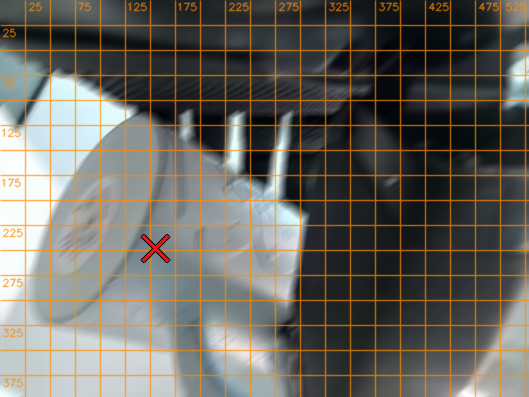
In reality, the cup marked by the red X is 2.1 inches wide.
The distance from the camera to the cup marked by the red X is 2.9 inches.
